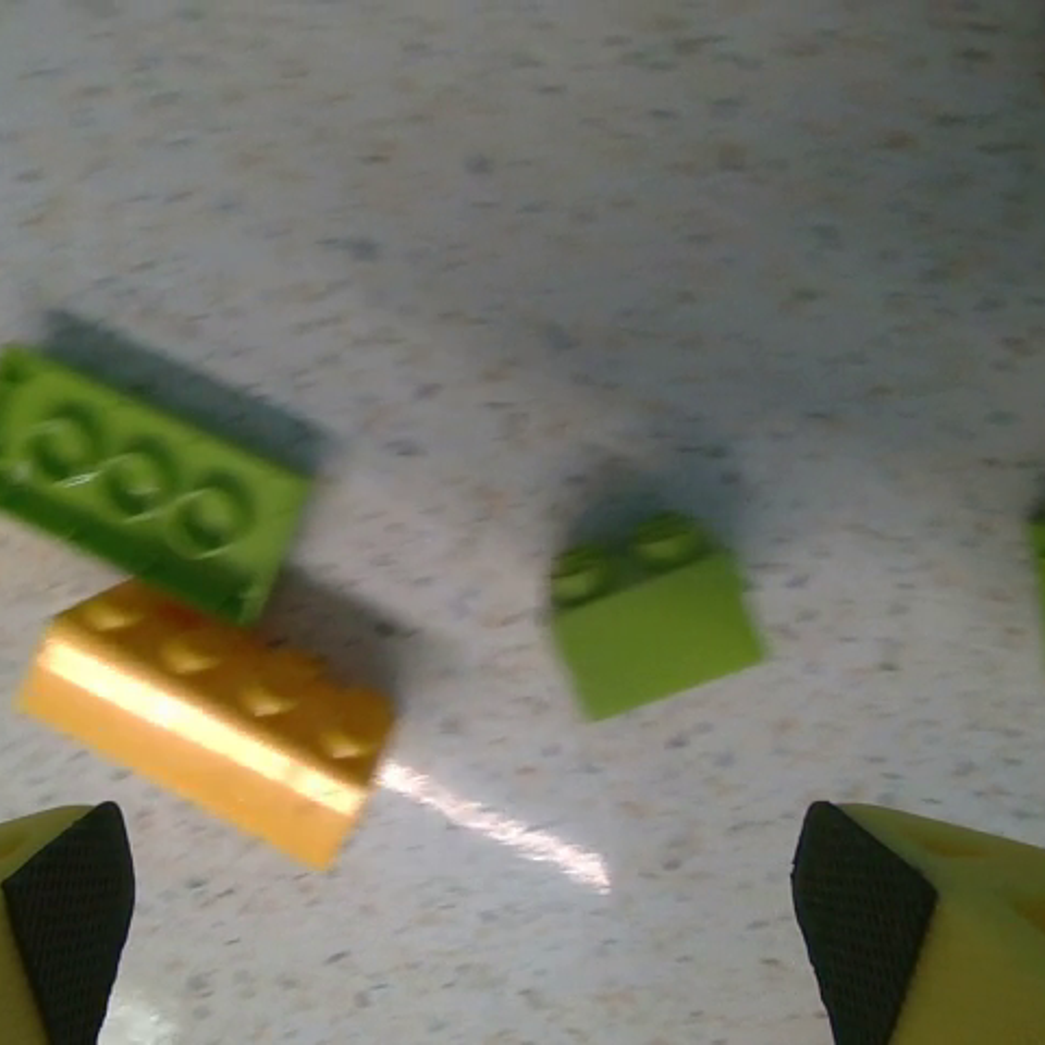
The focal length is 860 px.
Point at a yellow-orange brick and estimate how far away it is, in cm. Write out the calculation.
Location: (207, 719)
Edge pixels: (46, 628), (371, 791)
Apparent span = √((371 - 46)² + (791 - 628)²) = 364 px
Real span ≈ 6.3 cm
Depth = focal length × real span / apparent span = 860 × 6.3 / 364 = 14.9 cm
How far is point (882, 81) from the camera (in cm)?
14.6
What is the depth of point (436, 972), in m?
0.186
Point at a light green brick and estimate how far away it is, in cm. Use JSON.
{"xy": [142, 480], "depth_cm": 16.3}
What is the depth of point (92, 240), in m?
0.165
